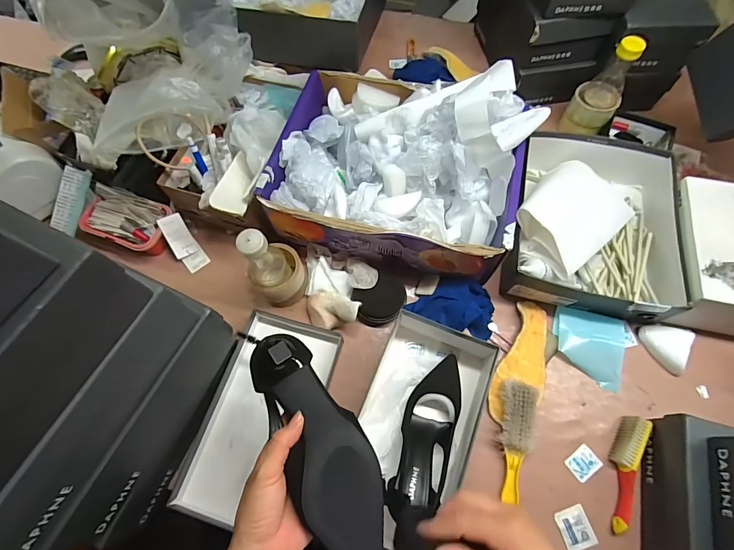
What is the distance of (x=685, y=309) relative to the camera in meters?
0.547

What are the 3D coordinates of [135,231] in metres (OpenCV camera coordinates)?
(-0.439, -0.083, 0.689)

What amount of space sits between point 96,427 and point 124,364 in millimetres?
69

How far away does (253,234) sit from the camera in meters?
0.507

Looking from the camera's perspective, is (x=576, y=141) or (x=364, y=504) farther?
(x=576, y=141)

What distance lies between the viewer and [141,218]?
0.702 metres

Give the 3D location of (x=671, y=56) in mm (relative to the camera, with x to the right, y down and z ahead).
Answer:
(584, -420, 699)

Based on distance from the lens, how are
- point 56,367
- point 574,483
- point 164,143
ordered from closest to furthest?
point 56,367 → point 574,483 → point 164,143

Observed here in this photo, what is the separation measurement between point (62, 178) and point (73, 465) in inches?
23.17

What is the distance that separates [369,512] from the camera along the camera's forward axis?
12.73 inches

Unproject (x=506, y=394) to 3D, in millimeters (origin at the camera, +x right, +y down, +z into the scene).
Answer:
(214, 183, 557)

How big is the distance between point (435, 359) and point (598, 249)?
331mm

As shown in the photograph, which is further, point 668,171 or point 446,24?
point 446,24

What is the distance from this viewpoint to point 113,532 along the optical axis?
17.96 inches

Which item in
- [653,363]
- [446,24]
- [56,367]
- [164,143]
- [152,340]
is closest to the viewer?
[56,367]

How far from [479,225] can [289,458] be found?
439 millimetres

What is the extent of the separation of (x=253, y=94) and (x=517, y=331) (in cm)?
69.5

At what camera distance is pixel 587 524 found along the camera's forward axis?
0.507m

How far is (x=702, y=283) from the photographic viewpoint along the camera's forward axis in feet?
1.767

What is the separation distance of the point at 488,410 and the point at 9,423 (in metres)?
0.560

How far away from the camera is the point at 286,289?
1.992ft

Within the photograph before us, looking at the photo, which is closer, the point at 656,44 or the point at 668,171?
the point at 668,171

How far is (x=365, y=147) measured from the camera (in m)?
0.623
